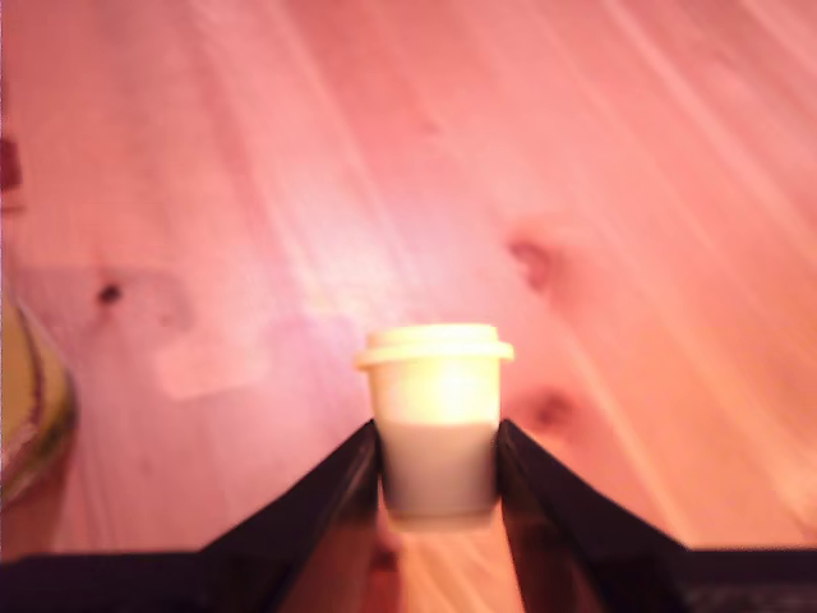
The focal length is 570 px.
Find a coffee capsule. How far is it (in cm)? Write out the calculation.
Location: (438, 423)
Edges: (433, 324), (442, 526)
Span in pixels = sqrt((442 - 433)^2 + (526 - 324)^2) = 202 px
Physical span: about 4.0 cm
Distance = focal length * physical span / span in pixels = 570 * 4.0 / 202 = 11.3 cm
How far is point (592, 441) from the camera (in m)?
0.220
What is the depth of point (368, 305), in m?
0.238
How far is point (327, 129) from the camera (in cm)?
28.2
